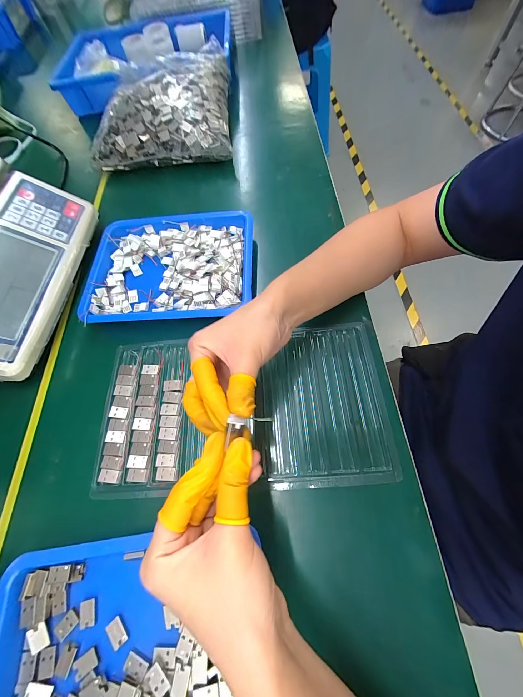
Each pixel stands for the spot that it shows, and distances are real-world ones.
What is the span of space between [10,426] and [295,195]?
0.486m

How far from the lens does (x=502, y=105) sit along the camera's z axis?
5.588ft

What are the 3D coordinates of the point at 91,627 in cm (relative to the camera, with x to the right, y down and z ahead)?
(-13.6, 22.4, 21.6)

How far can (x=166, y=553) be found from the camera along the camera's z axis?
150 millimetres

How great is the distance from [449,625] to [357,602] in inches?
2.59

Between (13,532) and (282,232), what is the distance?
17.68 inches

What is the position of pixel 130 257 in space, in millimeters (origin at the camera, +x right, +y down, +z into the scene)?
(-184, -127, 379)

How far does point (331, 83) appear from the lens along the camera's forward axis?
1729 mm

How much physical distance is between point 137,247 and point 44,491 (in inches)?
12.18

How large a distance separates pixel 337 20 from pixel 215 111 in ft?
5.848

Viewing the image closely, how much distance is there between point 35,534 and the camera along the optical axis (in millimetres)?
254

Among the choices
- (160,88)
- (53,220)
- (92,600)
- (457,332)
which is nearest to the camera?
(92,600)

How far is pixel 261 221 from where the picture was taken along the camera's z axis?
403 millimetres

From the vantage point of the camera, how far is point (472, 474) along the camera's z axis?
304 millimetres

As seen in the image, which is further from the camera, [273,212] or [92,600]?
[273,212]

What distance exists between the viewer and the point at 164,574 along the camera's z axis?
146 mm

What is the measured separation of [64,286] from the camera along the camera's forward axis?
0.349 m

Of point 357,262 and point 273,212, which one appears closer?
point 357,262

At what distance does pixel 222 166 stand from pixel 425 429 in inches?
20.53

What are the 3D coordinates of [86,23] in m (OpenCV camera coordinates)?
(-0.654, -1.217, 1.011)

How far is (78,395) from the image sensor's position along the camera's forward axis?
0.316m

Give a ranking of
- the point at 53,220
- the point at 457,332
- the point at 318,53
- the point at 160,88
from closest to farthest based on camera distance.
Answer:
1. the point at 53,220
2. the point at 160,88
3. the point at 457,332
4. the point at 318,53

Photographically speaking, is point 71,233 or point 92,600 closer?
point 92,600
